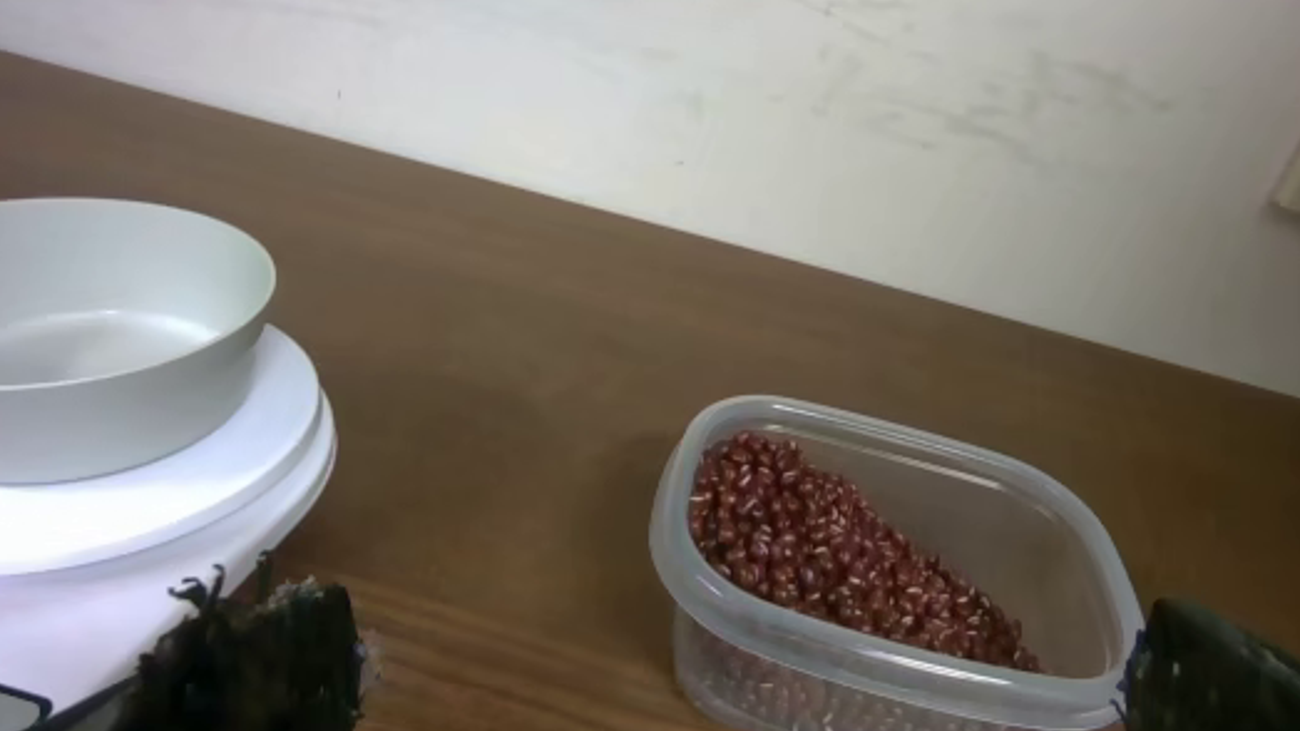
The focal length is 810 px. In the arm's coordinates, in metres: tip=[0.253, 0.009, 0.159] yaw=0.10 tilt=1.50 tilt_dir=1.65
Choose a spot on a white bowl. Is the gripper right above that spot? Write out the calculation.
White bowl: pixel (120, 287)
Spot straight below the gripper: below the picture
Offset right in the picture ≈ -0.226 m
Offset up in the picture ≈ 0.211 m
Picture right, in the arm's axes = (cos(yaw), sin(yaw)) = (cos(0.10), sin(0.10)) = (0.995, 0.100)
Picture up, in the arm's axes = (-sin(yaw), cos(yaw)) = (-0.100, 0.995)
Move = offset right * picture right + offset up * picture up = -0.226 * (0.995, 0.100) + 0.211 * (-0.100, 0.995) = (-0.246, 0.187) m
New position = tip + move = (0.253, 0.009) + (-0.246, 0.187) = (0.007, 0.196) m
Distance to move = sqrt((-0.246)^2 + 0.187^2) = 0.309 m
Lined up (within 0.02 m)? 0.309 >= 0.02, so no
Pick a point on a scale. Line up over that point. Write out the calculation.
Scale: pixel (85, 545)
Spot straight below the gripper: below the picture
Offset right in the picture ≈ -0.172 m
Offset up in the picture ≈ 0.109 m
Picture right, in the arm's axes = (cos(yaw), sin(yaw)) = (cos(0.10), sin(0.10)) = (0.995, 0.100)
Picture up, in the arm's axes = (-sin(yaw), cos(yaw)) = (-0.100, 0.995)
Move = offset right * picture right + offset up * picture up = -0.172 * (0.995, 0.100) + 0.109 * (-0.100, 0.995) = (-0.182, 0.091) m
New position = tip + move = (0.253, 0.009) + (-0.182, 0.091) = (0.071, 0.100) m
Distance to move = sqrt((-0.182)^2 + 0.091^2) = 0.203 m
Lined up before the move (within 0.02 m)? 0.203 >= 0.02, so no
